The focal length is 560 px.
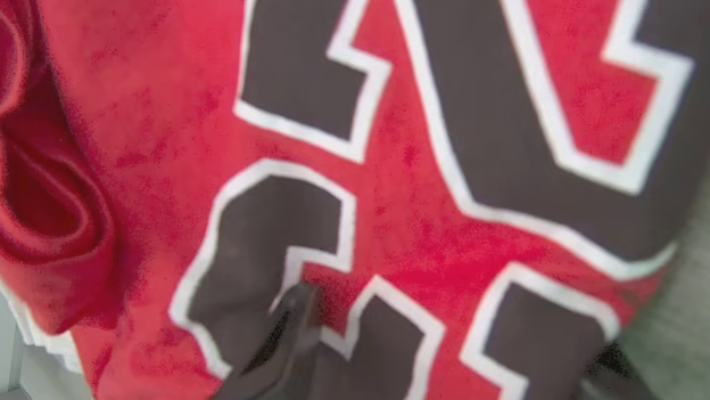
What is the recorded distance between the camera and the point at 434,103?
8.5 centimetres

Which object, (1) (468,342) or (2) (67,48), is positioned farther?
(2) (67,48)

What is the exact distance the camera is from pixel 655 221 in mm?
70

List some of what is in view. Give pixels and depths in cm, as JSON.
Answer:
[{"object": "garment", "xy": [154, 91], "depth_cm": 13.1}]

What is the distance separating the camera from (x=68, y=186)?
14.1 centimetres

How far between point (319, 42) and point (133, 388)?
0.10 meters

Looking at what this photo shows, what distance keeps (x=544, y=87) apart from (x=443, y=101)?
1.5 cm

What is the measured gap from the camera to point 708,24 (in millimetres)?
64

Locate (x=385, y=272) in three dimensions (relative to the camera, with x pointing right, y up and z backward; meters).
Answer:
(0.005, -0.012, -0.094)

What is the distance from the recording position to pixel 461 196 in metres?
0.08

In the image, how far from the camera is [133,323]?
14.3cm

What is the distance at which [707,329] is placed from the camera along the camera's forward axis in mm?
73

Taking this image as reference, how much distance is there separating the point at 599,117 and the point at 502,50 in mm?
16

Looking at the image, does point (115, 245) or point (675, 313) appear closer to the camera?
point (675, 313)

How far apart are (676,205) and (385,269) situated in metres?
0.05

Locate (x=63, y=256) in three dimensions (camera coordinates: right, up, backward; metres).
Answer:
(-0.069, -0.014, -0.139)

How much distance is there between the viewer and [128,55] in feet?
0.43

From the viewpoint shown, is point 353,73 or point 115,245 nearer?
point 353,73
